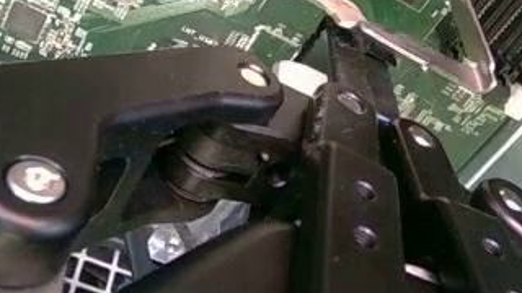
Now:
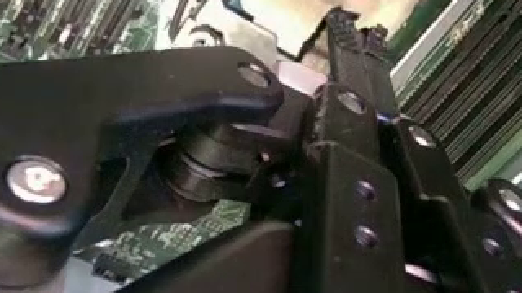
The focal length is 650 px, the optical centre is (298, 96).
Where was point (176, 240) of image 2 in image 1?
hidden
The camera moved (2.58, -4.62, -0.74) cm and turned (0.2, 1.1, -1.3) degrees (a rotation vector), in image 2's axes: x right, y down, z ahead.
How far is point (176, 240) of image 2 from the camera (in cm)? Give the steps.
Same point in image 1: hidden, so can't triangulate
Depth ≈ 23.8 cm
